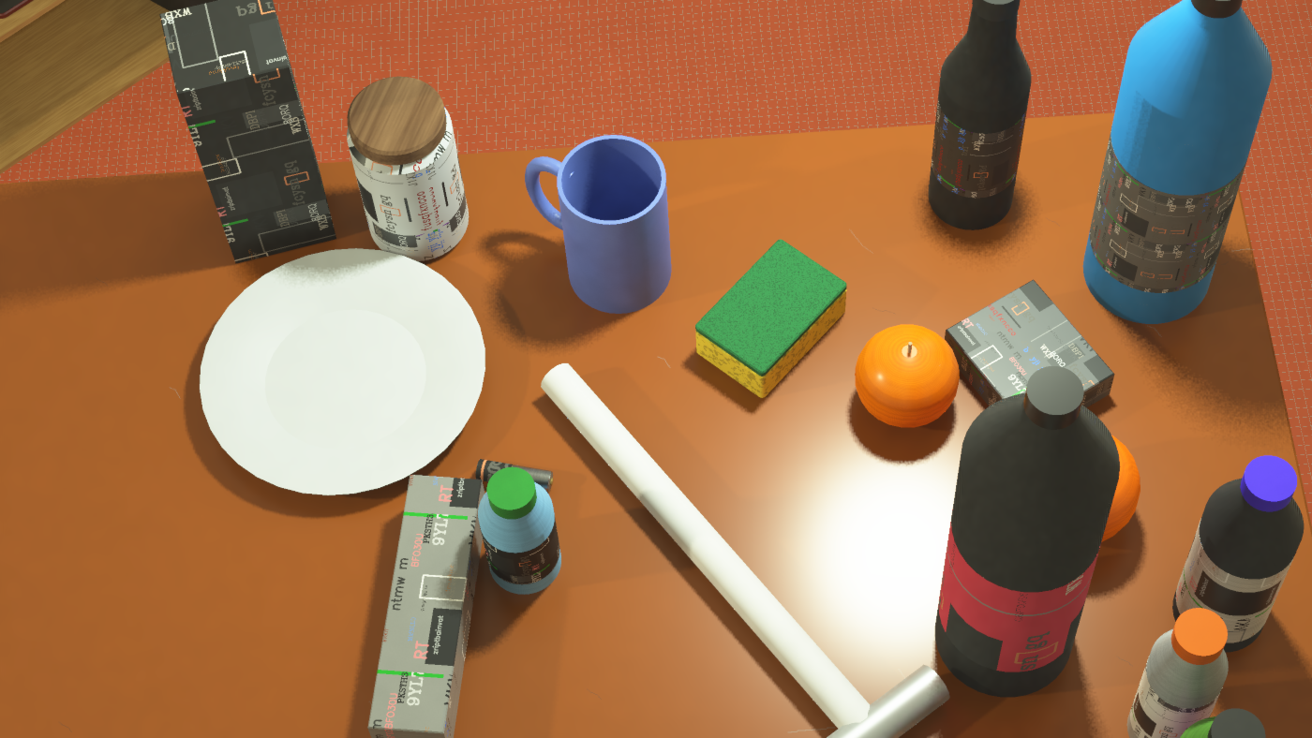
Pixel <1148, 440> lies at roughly 5.2 feet from the camera.
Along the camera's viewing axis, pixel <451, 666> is 4.9 feet out.
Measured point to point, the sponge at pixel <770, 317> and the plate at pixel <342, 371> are 1.0 feet apart.
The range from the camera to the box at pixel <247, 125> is 5.1 feet.
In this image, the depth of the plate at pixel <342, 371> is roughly 5.4 feet.
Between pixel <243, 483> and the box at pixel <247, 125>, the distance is 0.8 feet.
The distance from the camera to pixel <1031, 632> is 4.6 feet.
